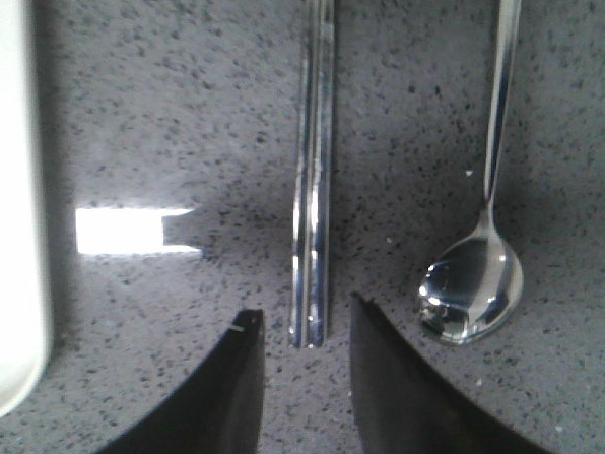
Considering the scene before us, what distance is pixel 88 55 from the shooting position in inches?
6.52

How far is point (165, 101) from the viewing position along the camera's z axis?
0.170 meters

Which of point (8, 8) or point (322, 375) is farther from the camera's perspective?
point (322, 375)

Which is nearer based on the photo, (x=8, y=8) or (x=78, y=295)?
(x=8, y=8)

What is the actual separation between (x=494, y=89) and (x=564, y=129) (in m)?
0.029

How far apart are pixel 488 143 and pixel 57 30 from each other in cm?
15.1

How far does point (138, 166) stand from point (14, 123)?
42mm

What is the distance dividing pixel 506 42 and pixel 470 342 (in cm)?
10.9

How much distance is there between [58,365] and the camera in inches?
7.38

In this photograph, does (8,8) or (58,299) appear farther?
(58,299)

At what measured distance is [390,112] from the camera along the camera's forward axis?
0.173 meters

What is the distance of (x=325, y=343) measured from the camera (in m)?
0.190

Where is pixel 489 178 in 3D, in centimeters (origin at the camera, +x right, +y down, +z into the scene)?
(6.7, -1.7, 17.9)

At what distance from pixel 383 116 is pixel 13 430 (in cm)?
18.0

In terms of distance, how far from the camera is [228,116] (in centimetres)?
17.1

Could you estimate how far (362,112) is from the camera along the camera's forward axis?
0.173m

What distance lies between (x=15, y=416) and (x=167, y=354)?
0.062 metres

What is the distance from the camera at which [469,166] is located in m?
0.178

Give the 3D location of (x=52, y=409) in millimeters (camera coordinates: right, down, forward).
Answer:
(-93, 68, 191)

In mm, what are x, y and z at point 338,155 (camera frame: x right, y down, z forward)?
(13, -25, 176)

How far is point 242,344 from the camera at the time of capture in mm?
94
